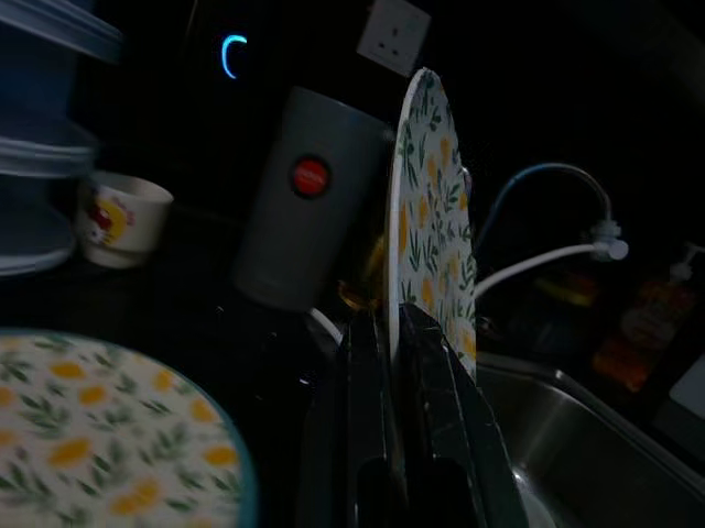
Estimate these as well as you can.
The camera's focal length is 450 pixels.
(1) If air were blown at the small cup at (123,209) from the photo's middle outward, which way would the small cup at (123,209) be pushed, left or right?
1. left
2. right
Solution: 1.
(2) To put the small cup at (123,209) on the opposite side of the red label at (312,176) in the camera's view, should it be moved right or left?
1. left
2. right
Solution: 2.
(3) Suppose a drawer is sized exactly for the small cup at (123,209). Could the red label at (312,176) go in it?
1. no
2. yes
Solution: 2.
